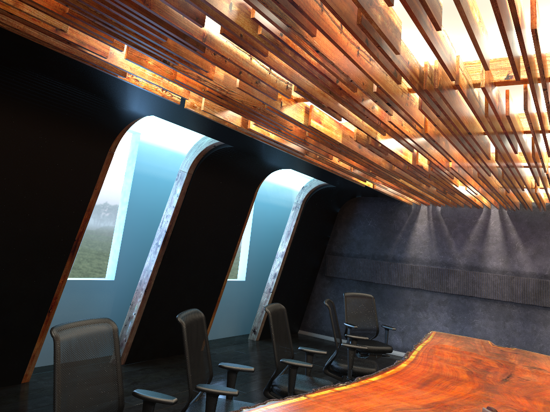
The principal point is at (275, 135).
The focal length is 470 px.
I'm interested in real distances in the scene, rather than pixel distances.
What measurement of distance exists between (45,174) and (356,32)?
381cm

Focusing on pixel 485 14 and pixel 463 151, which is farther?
pixel 463 151

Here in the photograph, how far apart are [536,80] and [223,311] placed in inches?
294

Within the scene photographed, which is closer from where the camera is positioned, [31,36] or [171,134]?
[31,36]

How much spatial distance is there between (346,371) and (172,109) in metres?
3.48

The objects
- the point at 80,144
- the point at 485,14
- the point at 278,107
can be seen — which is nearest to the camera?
the point at 485,14

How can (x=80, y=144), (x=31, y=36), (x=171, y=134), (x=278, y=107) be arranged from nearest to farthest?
(x=31, y=36) → (x=278, y=107) → (x=80, y=144) → (x=171, y=134)

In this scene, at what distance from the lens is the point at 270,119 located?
171 inches

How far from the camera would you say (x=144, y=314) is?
649cm

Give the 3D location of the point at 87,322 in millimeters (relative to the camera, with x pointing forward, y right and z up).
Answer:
(2838, -1131, -1126)

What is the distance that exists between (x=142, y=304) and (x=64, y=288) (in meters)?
1.03

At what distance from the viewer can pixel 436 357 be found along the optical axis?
510 cm

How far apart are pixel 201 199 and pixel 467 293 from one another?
5412 mm

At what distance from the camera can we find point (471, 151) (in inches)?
188

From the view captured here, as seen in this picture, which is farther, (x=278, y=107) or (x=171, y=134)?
(x=171, y=134)

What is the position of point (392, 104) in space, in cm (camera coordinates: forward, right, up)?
(359, 89, 24)

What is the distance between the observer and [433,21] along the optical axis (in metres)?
2.29

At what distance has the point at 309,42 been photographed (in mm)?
2651

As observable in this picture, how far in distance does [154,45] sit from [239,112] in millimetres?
1361

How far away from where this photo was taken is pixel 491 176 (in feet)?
20.7

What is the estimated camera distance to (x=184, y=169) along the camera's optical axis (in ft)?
21.7

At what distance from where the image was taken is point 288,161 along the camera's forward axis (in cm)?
702

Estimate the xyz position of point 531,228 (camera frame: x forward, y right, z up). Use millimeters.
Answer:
(8512, 4634, -1680)
